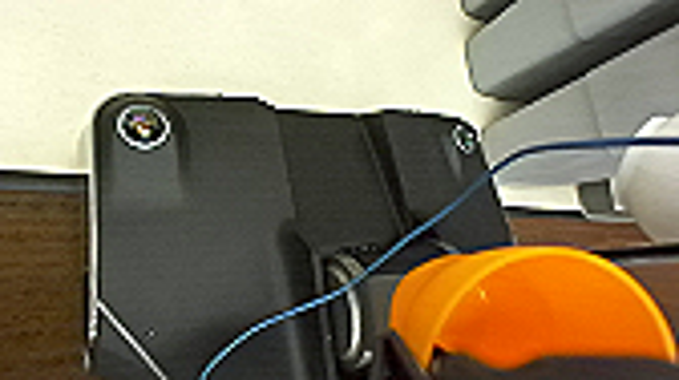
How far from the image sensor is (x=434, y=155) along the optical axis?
651mm

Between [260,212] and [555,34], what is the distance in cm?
81.8

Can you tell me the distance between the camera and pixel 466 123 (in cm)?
71.5

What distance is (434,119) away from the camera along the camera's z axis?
0.68 m

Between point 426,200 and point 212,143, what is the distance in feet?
1.13

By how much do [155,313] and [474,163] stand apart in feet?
1.90

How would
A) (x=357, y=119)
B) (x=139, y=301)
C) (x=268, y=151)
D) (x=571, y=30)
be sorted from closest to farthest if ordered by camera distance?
(x=139, y=301) → (x=268, y=151) → (x=357, y=119) → (x=571, y=30)

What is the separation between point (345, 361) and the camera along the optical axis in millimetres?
385

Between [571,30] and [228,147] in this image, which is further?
[571,30]

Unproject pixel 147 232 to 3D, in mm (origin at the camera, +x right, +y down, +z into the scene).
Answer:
(-210, 47, 401)

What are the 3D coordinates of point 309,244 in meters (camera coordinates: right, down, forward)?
(-0.034, 0.063, 0.420)

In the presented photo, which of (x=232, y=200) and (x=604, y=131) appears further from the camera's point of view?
(x=604, y=131)

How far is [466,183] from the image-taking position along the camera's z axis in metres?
0.67

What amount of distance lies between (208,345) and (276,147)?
25.3cm

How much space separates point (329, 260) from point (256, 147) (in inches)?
7.20

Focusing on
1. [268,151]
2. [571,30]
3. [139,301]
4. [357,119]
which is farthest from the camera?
[571,30]

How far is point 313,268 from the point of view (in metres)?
0.41

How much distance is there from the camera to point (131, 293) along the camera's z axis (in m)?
0.37

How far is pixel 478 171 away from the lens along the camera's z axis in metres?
0.69

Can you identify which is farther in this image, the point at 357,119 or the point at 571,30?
the point at 571,30

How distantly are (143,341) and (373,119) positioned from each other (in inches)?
18.37

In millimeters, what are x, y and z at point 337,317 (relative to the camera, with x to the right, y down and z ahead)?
(-2, 137, 393)

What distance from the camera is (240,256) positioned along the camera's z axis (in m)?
0.42
